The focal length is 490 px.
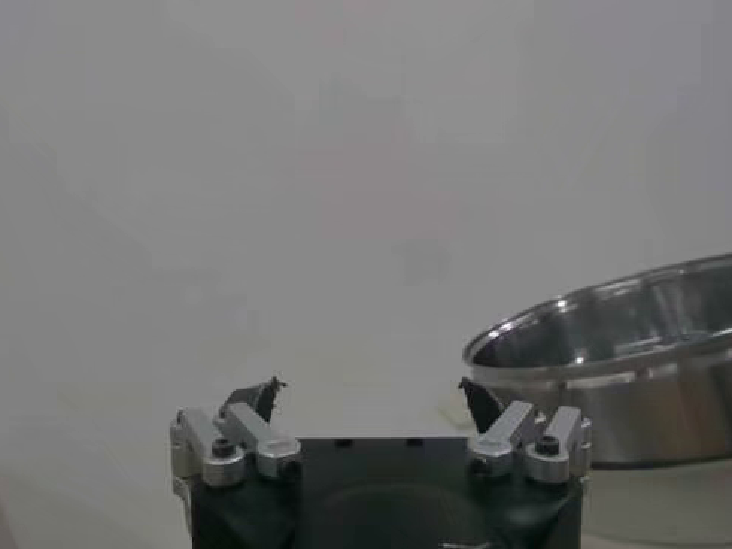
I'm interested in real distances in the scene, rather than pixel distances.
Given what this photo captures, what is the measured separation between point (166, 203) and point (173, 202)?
10mm

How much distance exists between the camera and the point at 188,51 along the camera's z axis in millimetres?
656

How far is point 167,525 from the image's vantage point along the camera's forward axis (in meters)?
0.686

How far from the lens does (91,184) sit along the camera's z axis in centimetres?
65.2

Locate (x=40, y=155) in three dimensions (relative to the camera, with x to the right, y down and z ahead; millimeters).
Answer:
(-438, -159, 640)

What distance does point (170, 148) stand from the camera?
0.663 metres

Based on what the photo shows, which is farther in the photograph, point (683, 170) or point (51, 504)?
point (683, 170)

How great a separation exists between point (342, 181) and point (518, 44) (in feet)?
1.102

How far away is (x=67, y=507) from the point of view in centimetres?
67.3

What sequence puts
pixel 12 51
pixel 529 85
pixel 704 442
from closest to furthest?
pixel 704 442 < pixel 12 51 < pixel 529 85

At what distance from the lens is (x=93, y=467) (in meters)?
0.675

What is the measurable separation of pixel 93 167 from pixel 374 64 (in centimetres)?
41.5

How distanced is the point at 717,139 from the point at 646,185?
17.0 cm

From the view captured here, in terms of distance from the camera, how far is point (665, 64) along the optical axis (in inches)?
33.44

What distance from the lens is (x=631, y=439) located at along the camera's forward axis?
31.8cm

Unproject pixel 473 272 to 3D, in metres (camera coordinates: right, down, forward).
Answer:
(0.160, -0.003, 0.749)

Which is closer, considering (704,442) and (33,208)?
(704,442)

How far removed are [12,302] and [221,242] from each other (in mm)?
296

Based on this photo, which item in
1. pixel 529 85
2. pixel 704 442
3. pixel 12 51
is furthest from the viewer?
pixel 529 85

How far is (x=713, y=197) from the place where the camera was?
33.91 inches

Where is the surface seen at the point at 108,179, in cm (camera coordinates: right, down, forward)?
(-35.2, -12.9, 65.4)

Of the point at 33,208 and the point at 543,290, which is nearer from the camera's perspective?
the point at 33,208

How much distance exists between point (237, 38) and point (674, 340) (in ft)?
2.130
